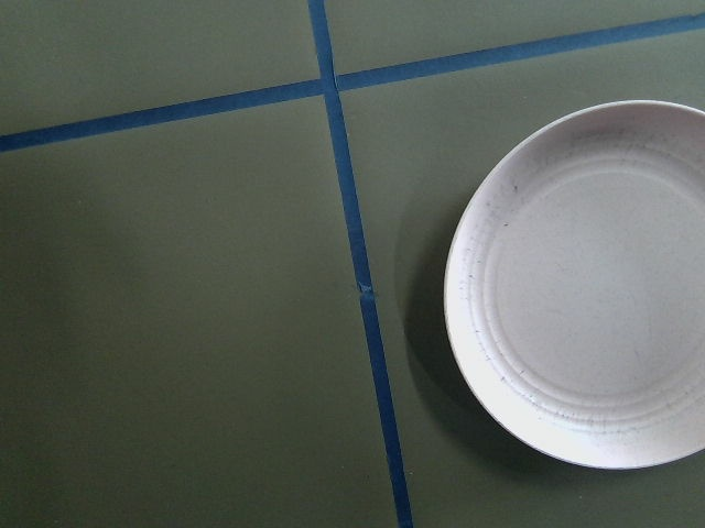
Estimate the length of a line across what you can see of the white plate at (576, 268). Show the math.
Physical size ≈ 22.0 cm
Edges: (575, 113), (575, 462)
Size in pixels = 462 − 113 = 349 px
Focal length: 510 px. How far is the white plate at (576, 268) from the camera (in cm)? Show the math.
Distance = focal length × physical size ÷ size in pixels = 510 × 22.0 ÷ 349 = 32.1 cm
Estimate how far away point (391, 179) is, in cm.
33.8
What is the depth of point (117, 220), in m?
0.337
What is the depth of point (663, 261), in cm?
33.5
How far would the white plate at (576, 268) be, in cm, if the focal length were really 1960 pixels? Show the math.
Distance = focal length × physical size ÷ size in pixels = 1960 × 22.0 ÷ 349 = 123.6 cm
